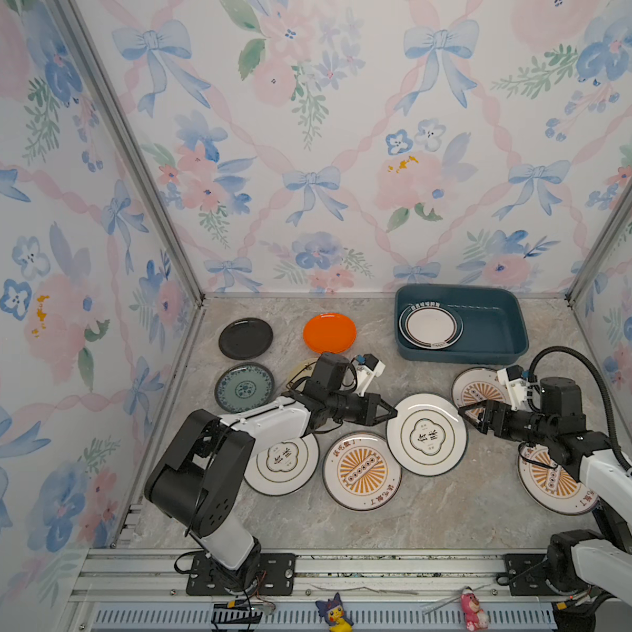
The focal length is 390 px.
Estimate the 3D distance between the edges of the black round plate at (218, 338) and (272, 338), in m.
0.15
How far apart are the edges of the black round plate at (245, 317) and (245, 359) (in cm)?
12.4
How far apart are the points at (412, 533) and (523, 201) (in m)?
0.85
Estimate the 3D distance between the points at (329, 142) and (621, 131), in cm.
65.9
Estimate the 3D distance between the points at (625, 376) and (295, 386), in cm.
87.8
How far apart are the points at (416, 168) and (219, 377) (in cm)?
72.3
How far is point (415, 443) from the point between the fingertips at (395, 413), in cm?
7.7
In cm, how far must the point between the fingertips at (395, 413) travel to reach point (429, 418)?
7.8
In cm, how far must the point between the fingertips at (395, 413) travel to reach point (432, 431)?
8.9
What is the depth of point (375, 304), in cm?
121.8
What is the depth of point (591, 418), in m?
0.97
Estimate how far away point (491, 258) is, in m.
1.17
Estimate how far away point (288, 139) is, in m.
0.91
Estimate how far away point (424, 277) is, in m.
1.22
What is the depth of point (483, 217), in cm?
106.1
